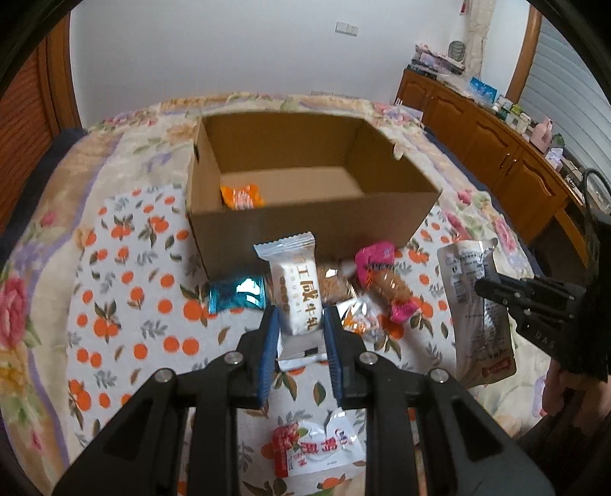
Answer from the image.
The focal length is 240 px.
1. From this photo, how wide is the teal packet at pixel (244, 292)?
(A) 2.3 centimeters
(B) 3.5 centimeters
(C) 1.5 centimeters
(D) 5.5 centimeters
B
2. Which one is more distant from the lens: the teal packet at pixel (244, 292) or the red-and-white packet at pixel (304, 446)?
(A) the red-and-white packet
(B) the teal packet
B
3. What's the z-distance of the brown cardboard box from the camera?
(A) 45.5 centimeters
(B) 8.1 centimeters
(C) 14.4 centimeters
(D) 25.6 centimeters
A
